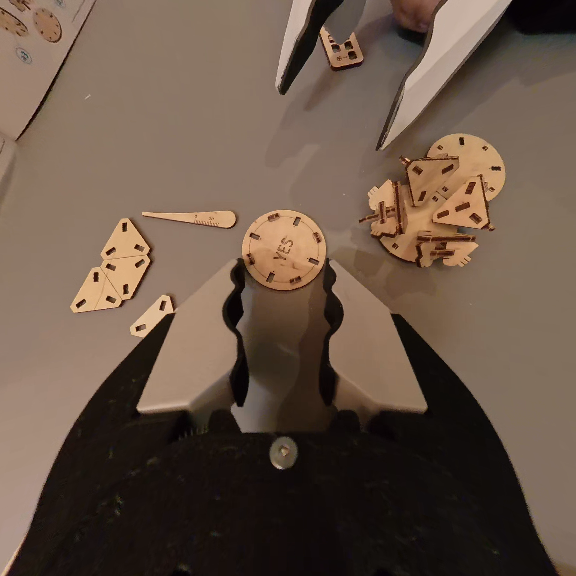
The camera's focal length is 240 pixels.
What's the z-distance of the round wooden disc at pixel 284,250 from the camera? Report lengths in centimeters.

Looks like 15.3 cm.

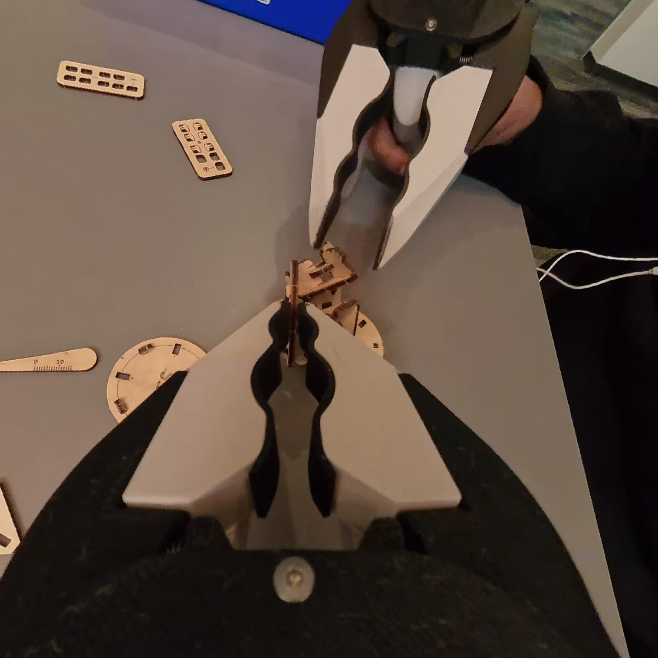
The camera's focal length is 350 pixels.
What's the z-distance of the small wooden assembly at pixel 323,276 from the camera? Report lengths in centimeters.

Looks like 17.2 cm.

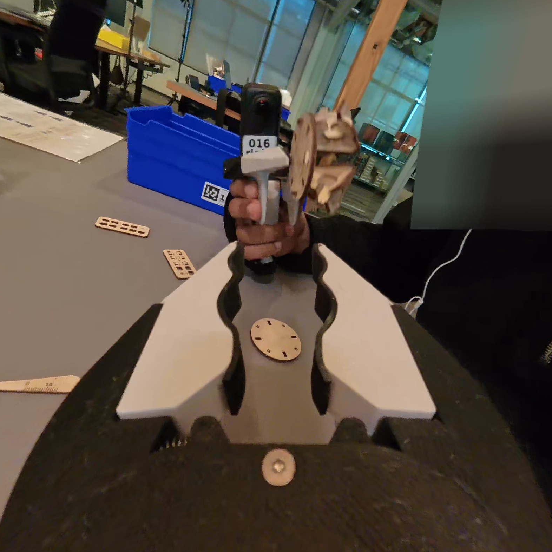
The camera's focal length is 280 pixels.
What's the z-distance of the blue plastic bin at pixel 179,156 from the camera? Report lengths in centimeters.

Looks like 42.5 cm.

